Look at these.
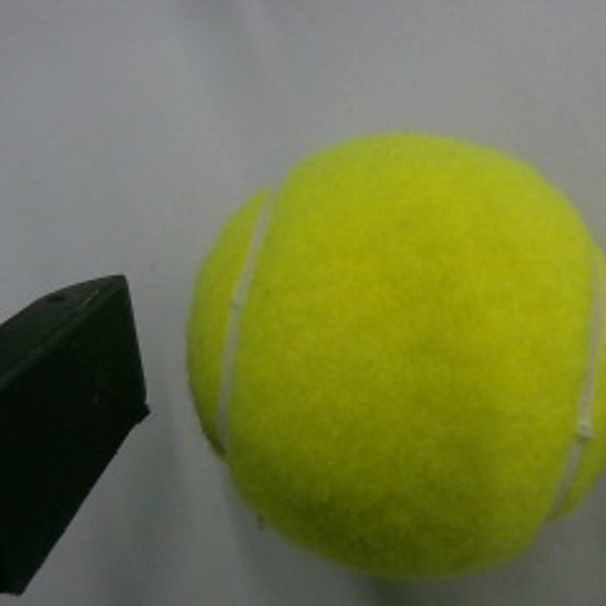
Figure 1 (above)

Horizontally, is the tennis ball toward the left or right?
right

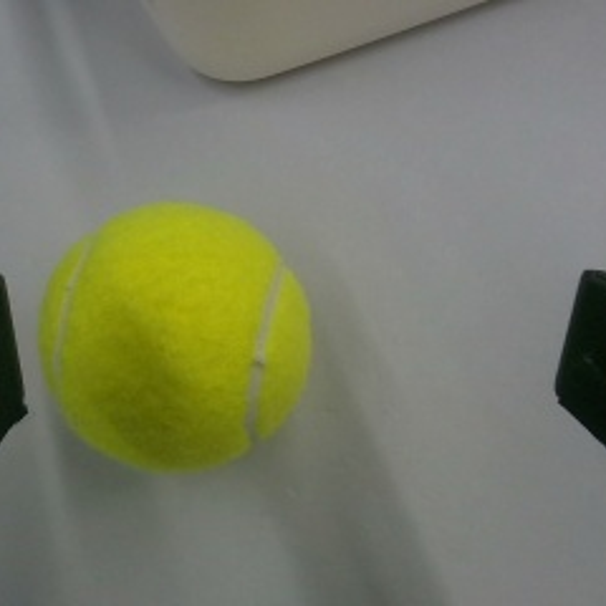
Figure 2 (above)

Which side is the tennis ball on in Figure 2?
left

